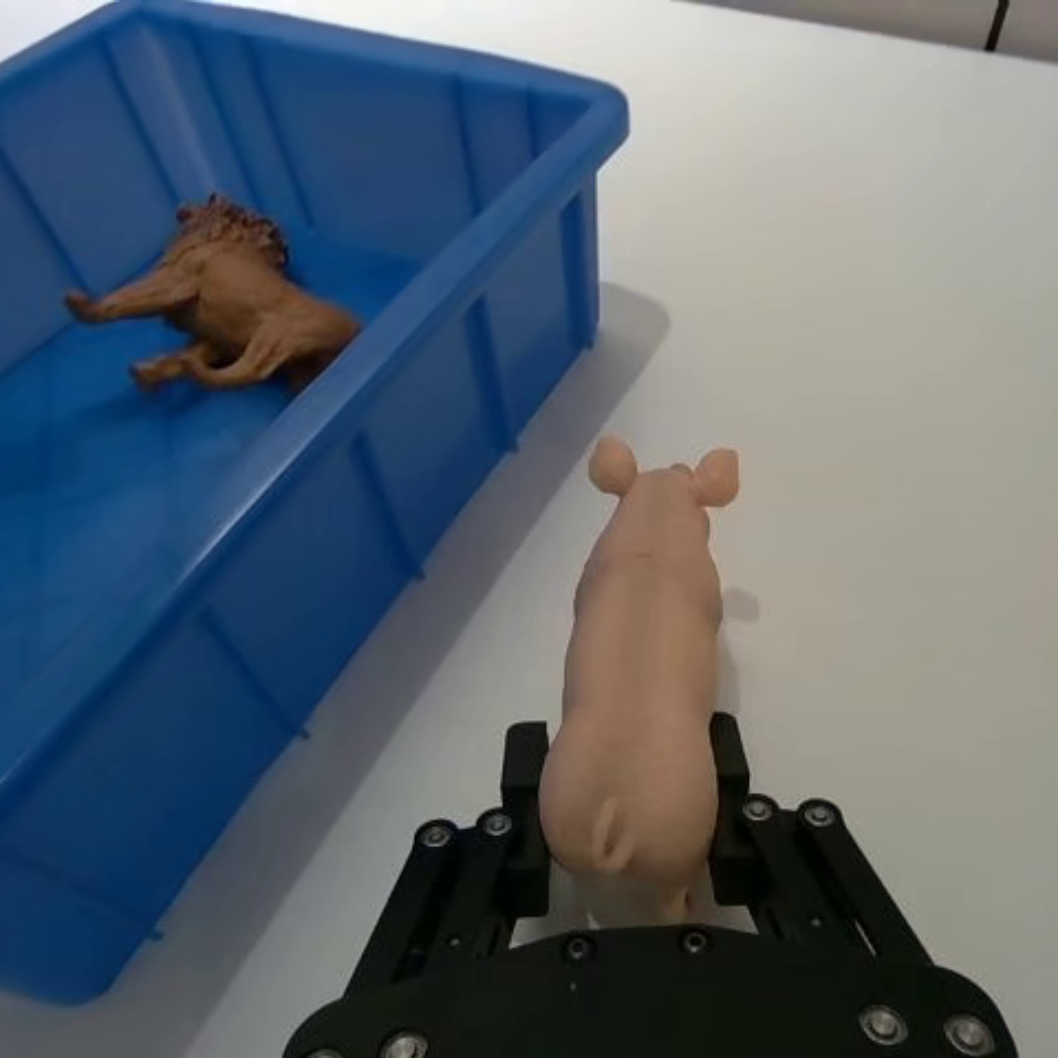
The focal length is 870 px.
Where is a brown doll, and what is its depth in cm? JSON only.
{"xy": [219, 287], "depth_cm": 25.0}
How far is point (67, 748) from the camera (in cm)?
12.5
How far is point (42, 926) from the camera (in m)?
0.141
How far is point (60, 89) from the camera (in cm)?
25.6
